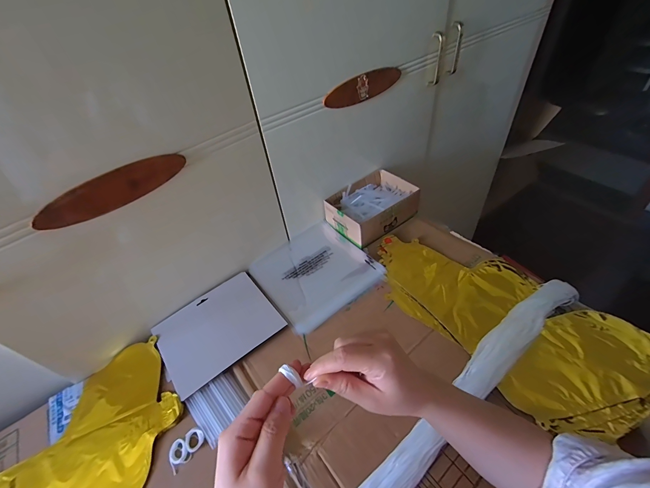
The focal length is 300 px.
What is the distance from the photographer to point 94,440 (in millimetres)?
442

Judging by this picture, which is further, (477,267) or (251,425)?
(477,267)

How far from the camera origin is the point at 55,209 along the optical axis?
38.1cm

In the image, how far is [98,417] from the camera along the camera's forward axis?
464 millimetres

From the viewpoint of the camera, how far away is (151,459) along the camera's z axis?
419 millimetres

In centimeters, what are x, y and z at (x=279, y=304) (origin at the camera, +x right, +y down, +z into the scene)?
(-8.6, 11.5, 57.4)

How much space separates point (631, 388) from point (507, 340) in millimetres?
173

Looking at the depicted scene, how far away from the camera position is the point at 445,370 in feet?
1.549

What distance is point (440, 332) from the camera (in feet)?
1.684

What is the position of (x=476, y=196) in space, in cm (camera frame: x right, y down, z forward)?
(62.8, -19.7, 126.1)

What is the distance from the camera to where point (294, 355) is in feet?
1.665

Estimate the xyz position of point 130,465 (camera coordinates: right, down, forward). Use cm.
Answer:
(-26.6, 30.3, 41.6)

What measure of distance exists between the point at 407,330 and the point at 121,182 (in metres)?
0.491

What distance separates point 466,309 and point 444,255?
0.128m

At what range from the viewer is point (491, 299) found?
21.68 inches

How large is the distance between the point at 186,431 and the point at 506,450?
411mm

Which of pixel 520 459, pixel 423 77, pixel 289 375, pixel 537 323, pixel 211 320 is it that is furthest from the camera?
pixel 423 77

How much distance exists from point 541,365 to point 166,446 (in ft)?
1.867

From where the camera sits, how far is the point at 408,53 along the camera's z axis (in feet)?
2.291

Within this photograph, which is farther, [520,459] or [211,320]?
[211,320]

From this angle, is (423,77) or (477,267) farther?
(423,77)

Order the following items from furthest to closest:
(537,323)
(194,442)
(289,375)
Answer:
(537,323) → (194,442) → (289,375)

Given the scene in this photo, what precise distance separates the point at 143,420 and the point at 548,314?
66.5cm
